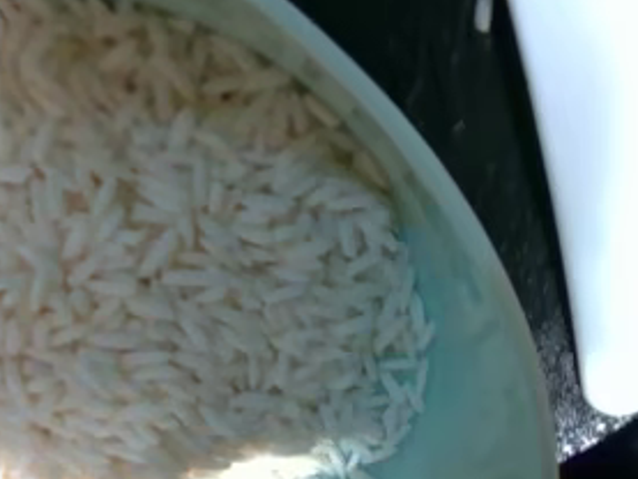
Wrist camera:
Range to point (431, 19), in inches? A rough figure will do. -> Looks like 4 in.
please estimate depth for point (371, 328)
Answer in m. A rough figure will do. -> Maybe 0.11 m.
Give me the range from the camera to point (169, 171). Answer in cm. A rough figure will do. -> It's 10 cm away.
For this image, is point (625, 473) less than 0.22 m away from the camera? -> yep
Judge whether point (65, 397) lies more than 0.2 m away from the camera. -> nope
